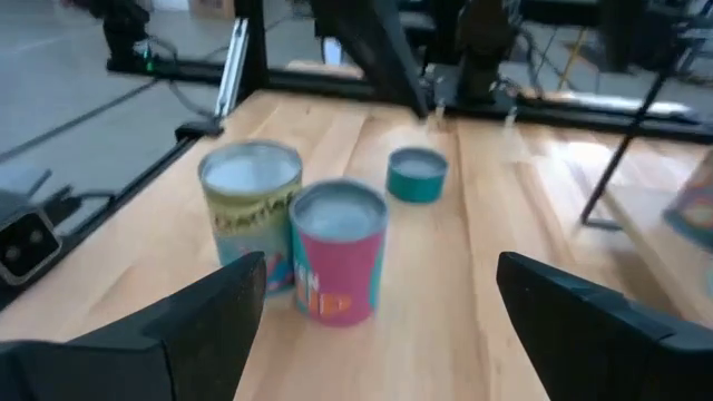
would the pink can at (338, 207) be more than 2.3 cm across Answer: Yes.
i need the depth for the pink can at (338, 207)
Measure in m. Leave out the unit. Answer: 0.235
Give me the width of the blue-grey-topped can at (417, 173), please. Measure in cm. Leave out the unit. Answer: 5.8
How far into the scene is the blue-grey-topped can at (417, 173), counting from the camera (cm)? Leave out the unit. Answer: 37.6
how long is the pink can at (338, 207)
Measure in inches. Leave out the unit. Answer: 4.0
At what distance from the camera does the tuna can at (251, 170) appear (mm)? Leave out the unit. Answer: 237
